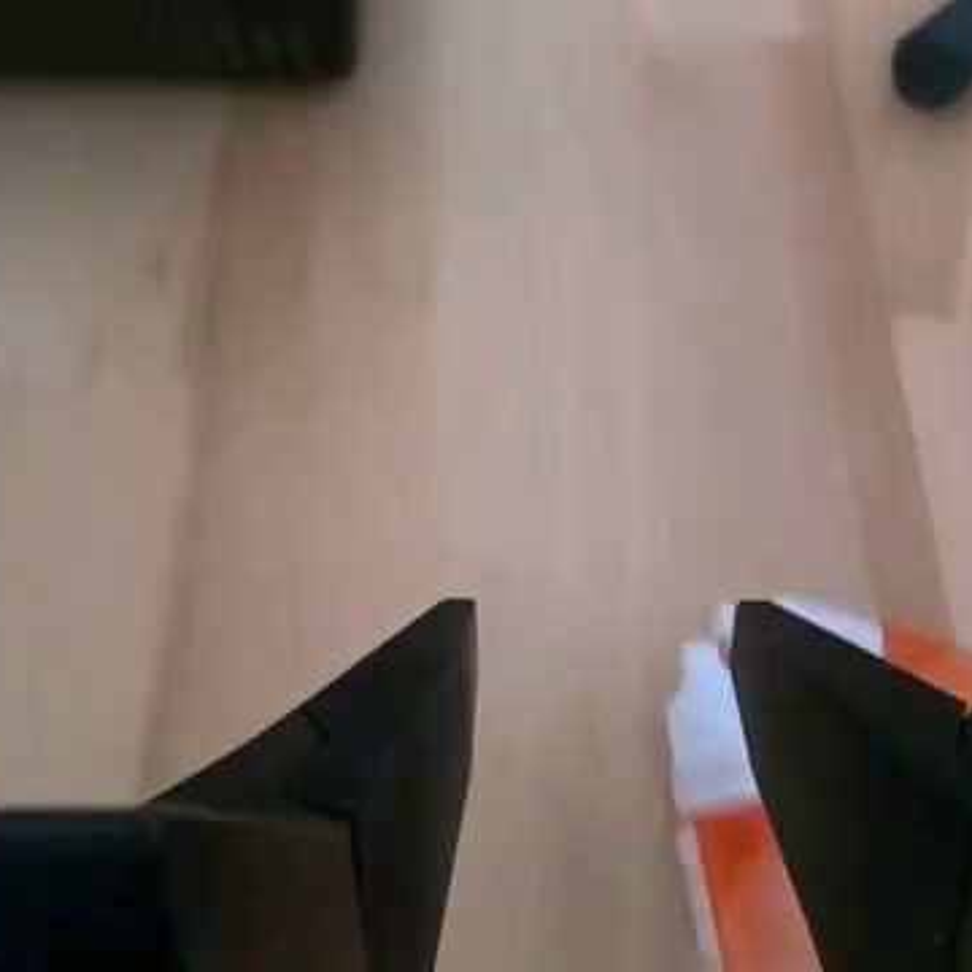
- Someone facing the camera is told to glance toward the white cap at (706,738). With 12 o'clock straight ahead, should they glance nearer 3 o'clock or 9 o'clock?
- 9 o'clock.
- With x growing to the right, is centre_x minus the white cap at (706,738)'s x less than zero?
- Yes.
